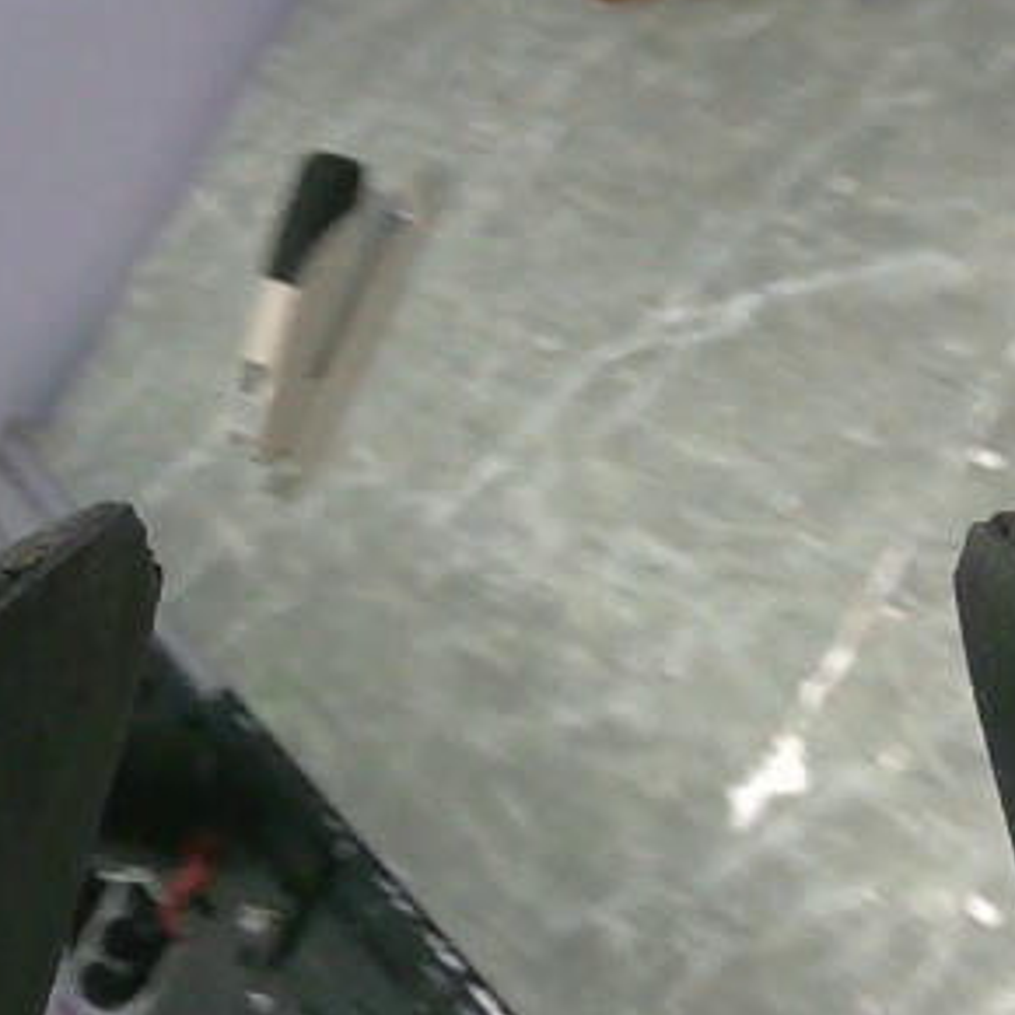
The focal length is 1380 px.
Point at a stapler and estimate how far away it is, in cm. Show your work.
Location: (344, 239)
Edges: (249, 454), (370, 186)
Size in the image = √((370 - 249)² + (454 - 186)²) = 294 px
Physical size ≈ 13.6 cm
Distance from the camera = focal length × physical size / size in the image = 1380 × 13.6 / 294 = 63.8 cm
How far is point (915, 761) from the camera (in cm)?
43.6
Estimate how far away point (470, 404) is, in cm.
60.4
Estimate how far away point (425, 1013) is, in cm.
50.7
